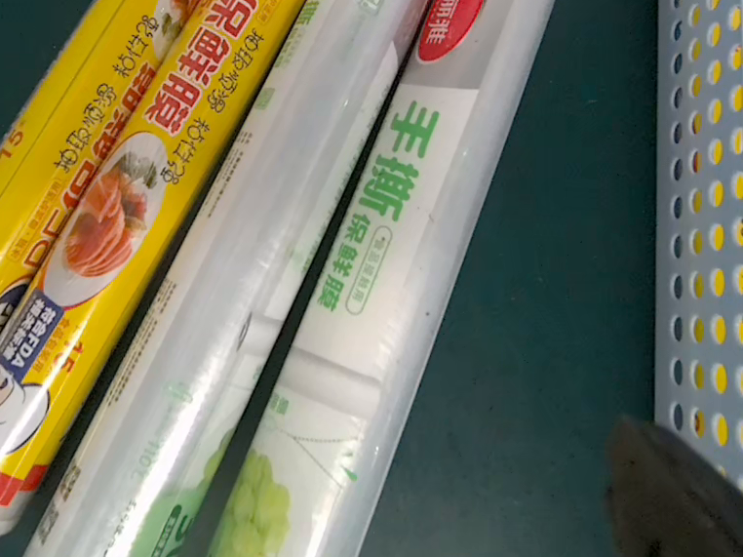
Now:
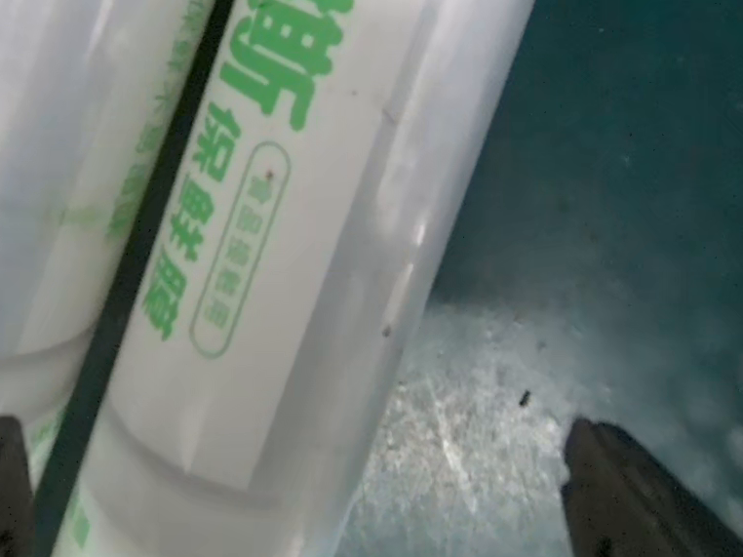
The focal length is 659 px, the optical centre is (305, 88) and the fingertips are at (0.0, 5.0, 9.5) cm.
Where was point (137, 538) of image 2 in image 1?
[317, 400]
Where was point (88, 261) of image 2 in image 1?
[294, 279]
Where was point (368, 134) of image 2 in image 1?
[423, 225]
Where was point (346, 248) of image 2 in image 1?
[413, 271]
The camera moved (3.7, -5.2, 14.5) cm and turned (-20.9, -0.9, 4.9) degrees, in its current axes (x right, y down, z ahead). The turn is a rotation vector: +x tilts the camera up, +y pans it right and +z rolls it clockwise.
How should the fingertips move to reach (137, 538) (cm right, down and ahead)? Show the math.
Same point in image 1: (317, 400)
Lens distortion: small
Corrected for the turn = (317, 400) rotated by (20.9, 0.9, -4.9) degrees = (340, 137)
Disparity in y = 137 - 538 = -401 px
Pixels from centre = 137 - 88 = 49 px
Depth = (focal length * move down - pixels from centre * move ahead) / disparity = (659 * (-5.2) - 49 * 14.5) / (-401) = (-3426.8 - 710.5) / (-401) = -4137.3 / (-401) = 10.3 cm
Right of the camera ≈ -2.6 cm
Down from the camera ≈ 6.6 cm
From the fingertips = (right, down, depth) - fingertips = (-2.6, 6.6, 10.3) - (0.0, 5.0, 9.5) = (-2.6, 1.6, 0.8) cm
Between the fingers? maybe
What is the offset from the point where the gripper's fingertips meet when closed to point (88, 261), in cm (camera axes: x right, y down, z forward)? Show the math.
Same point in image 1: (294, 279)
Lens distortion: small
Corrected for the turn = (294, 279) rotated by (20.9, 0.9, -4.9) degrees = (310, 33)
Disparity in y = 33 - 261 = -228 px
Pixels from centre = 33 - 88 = -55 px
Depth = (focal length * move down - pixels from centre * move ahead) / disparity = (659 * (-5.2) - (-55) * 14.5) / (-228) = (-3426.8 - (-797.5)) / (-228) = -2629.3 / (-228) = 11.5 cm
Right of the camera ≈ -3.8 cm
Down from the camera ≈ 2.8 cm
From the fingertips = (right, down, depth) - fingertips = (-3.8, 2.8, 11.5) - (0.0, 5.0, 9.5) = (-3.8, -2.2, 2.0) cm
Between the fingers? no
